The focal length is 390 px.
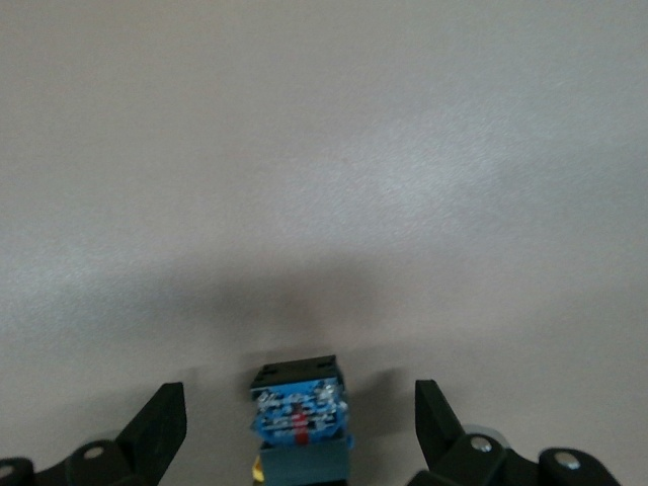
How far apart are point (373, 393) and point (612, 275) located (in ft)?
0.367

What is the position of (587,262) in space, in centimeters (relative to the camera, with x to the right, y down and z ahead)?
(11.0, 0.8, 16.3)

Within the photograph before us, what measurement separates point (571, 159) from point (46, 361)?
0.802 feet

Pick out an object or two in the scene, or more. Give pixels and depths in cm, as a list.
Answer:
- button [300,418]: 13.9 cm

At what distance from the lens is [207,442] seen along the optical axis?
0.561ft

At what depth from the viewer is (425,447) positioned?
0.434ft

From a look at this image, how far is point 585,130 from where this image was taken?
6.37 inches

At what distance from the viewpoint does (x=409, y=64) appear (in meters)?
0.164

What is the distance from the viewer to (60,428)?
0.570ft

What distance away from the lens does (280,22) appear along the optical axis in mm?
166

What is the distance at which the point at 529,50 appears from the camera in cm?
16.2

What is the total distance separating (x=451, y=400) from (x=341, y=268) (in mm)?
73

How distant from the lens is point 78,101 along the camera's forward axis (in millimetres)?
170

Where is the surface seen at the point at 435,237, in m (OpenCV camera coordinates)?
(0.046, -0.003, 0.165)

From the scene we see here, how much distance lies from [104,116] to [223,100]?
0.174 feet
